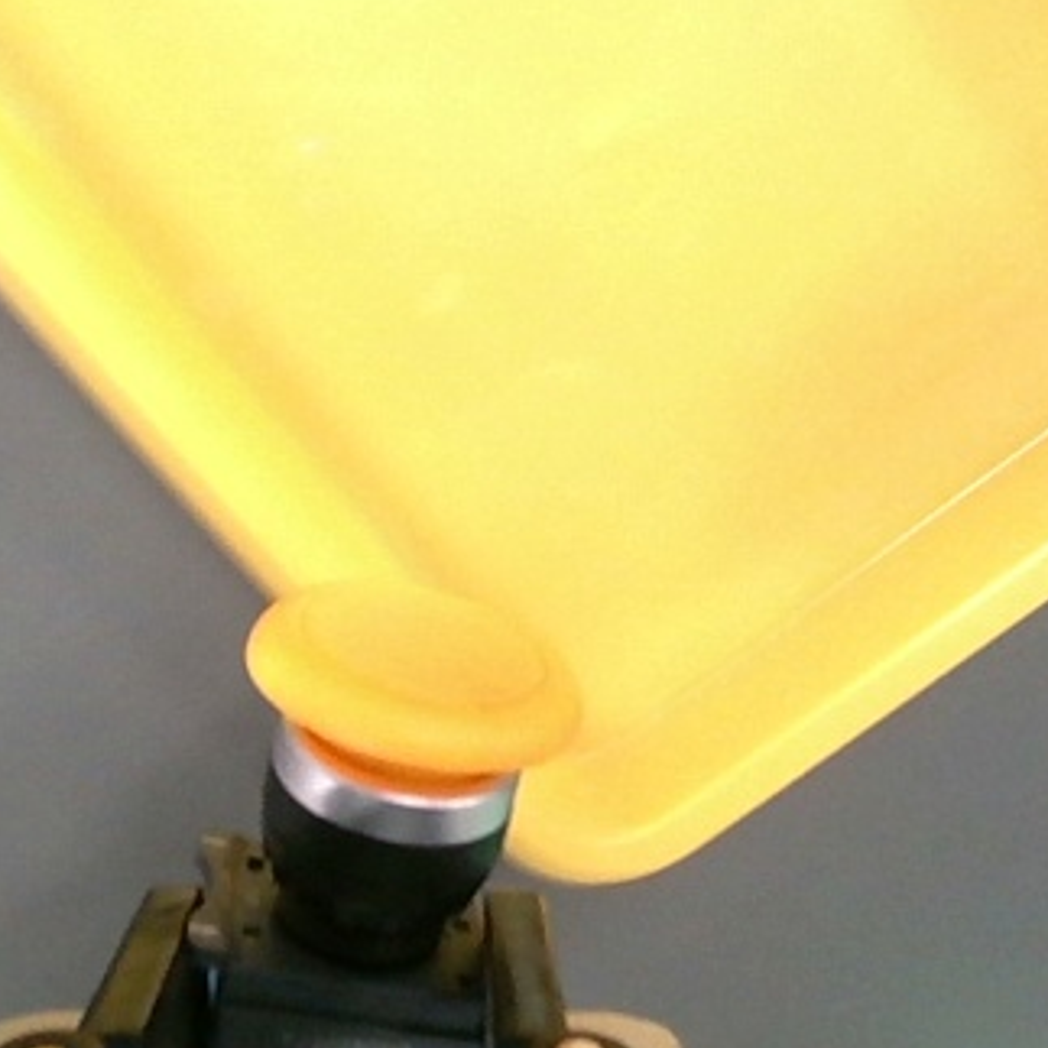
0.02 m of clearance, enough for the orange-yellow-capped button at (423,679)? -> No.
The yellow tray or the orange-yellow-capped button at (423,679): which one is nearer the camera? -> orange-yellow-capped button
